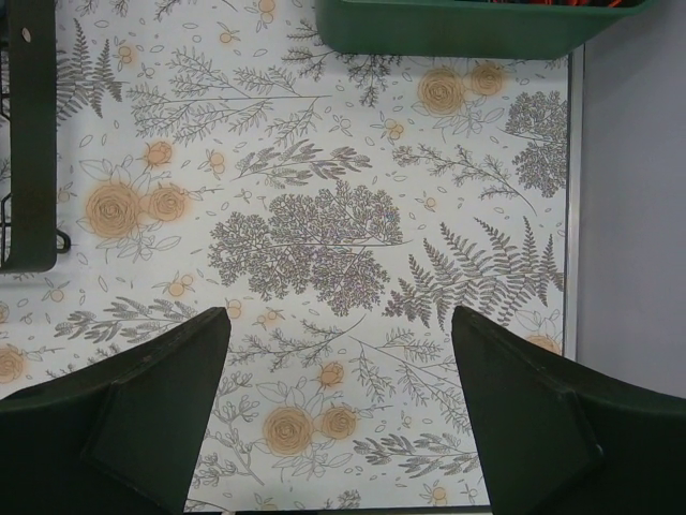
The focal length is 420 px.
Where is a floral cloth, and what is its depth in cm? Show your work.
Pixel: (274, 177)
Edges: (69, 253), (563, 258)
Apparent size = √((563 − 69)² + (258 − 253)²) = 494 px
Actual size ≈ 39.9 cm
Distance from the camera = focal length × actual size ÷ apparent size = 420 × 39.9 ÷ 494 = 33.9 cm
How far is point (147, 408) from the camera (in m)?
0.088
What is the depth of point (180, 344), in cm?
10.6
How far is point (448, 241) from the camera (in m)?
0.347
